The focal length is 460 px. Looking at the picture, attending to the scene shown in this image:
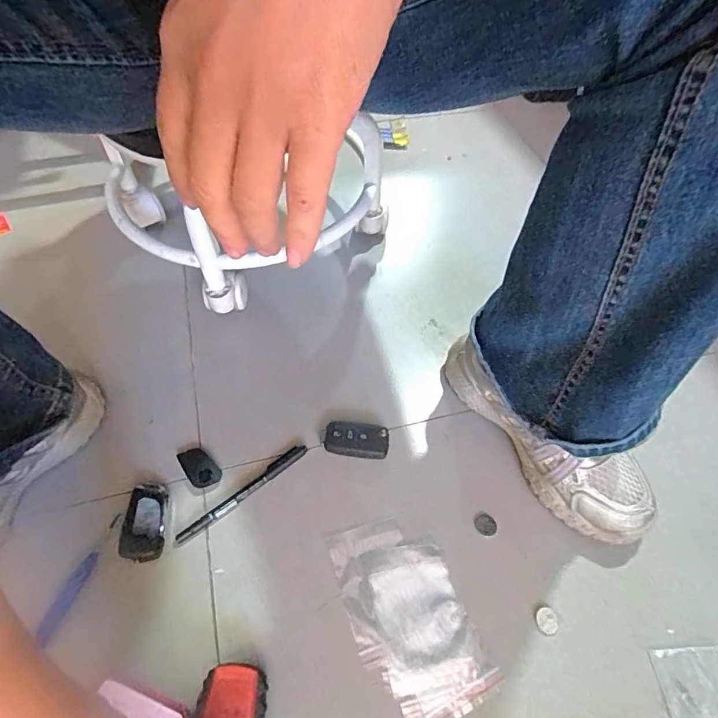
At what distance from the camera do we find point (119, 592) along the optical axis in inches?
15.19

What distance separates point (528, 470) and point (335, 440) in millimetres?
190

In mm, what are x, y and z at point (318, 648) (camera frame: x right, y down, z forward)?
(-32, 231, 370)

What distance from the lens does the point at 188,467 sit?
446 millimetres

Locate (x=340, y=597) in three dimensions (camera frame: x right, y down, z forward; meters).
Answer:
(-0.016, 0.201, 0.390)

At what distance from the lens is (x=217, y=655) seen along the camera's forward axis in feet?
1.193

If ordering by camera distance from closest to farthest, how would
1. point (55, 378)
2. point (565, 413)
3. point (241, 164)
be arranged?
point (241, 164)
point (565, 413)
point (55, 378)

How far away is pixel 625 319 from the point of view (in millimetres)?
293

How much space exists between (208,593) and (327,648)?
0.109m

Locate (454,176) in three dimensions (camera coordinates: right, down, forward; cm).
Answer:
(15.8, -30.0, 76.2)

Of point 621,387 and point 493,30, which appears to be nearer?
point 493,30

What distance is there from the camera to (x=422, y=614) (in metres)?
0.383

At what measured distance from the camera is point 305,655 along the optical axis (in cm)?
36.7

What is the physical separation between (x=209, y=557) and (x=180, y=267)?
364 mm

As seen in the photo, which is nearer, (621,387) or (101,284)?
(621,387)

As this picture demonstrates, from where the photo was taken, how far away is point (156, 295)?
575 millimetres

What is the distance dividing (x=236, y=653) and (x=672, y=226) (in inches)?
16.37

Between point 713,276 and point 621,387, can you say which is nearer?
point 713,276

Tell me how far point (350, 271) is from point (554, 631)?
44.6cm

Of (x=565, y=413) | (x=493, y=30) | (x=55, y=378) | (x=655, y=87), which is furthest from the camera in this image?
(x=55, y=378)

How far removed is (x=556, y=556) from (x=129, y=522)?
15.03 inches

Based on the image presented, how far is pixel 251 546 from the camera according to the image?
41.2 cm

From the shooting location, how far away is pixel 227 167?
6.60 inches
